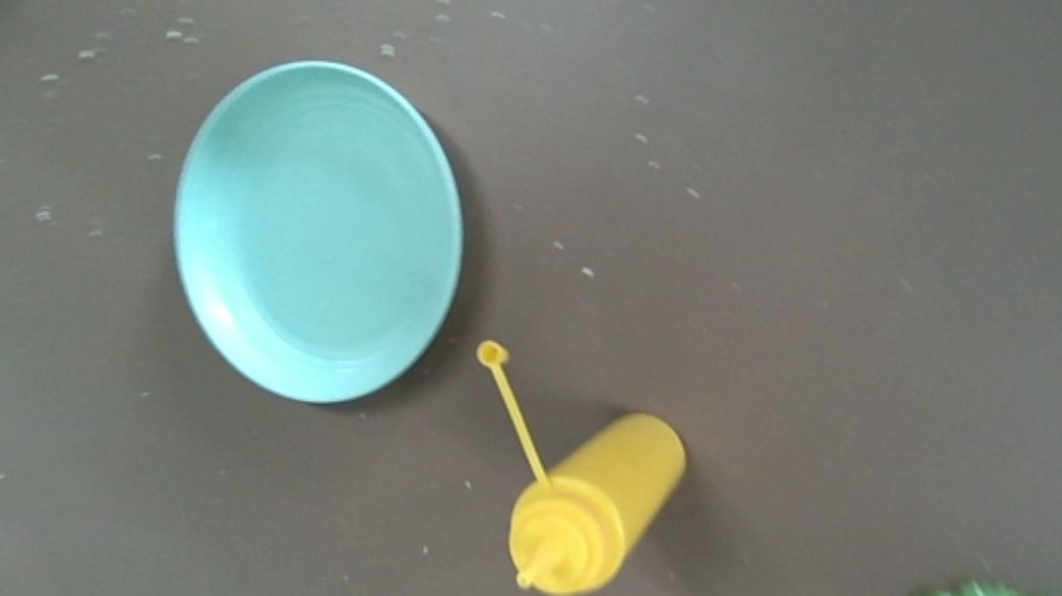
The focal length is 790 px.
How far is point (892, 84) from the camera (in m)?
0.377
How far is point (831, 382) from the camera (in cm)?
40.2
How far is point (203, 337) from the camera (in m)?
0.528
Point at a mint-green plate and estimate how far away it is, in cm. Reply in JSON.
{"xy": [317, 199], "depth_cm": 48.0}
